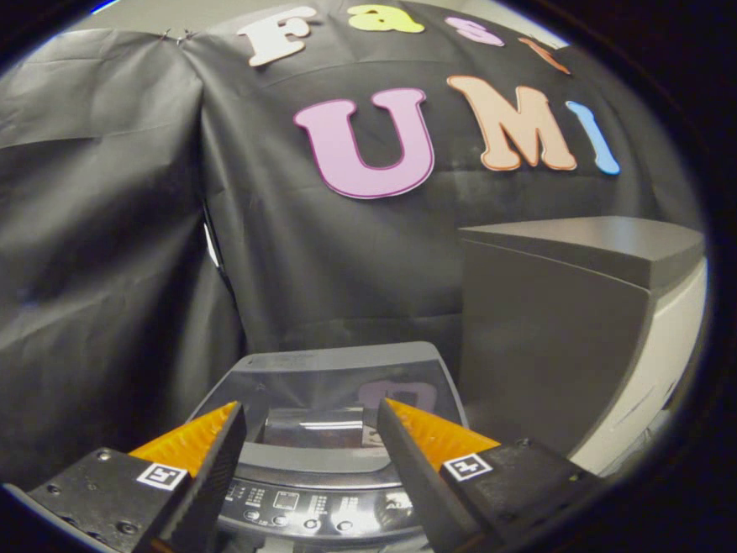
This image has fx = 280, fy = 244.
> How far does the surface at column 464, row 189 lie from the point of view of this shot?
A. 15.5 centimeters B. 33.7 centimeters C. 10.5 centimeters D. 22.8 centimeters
B. 33.7 centimeters
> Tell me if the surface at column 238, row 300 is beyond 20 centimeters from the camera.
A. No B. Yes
B. Yes
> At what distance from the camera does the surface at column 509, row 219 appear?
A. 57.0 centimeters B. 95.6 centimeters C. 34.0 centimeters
C. 34.0 centimeters
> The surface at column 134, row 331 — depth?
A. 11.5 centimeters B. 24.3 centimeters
B. 24.3 centimeters
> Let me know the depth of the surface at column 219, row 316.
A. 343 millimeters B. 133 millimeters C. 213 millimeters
A. 343 millimeters
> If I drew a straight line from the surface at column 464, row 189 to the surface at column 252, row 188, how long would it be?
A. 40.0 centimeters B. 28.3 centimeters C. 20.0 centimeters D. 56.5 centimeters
B. 28.3 centimeters
